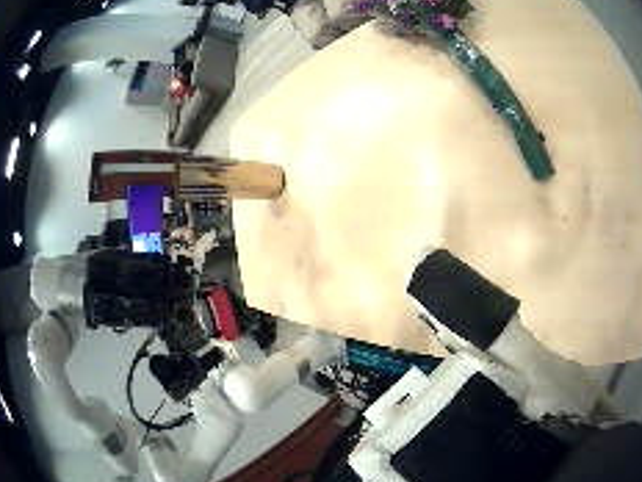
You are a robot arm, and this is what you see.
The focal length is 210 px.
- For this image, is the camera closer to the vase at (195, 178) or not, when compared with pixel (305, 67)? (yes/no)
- yes
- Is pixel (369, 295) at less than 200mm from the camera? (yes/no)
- no
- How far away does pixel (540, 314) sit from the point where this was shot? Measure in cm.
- approximately 20.4cm
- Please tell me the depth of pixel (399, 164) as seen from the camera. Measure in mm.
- approximately 357mm
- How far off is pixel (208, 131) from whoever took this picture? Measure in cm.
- approximately 276.4cm
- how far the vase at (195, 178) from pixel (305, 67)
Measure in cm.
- approximately 42.5cm
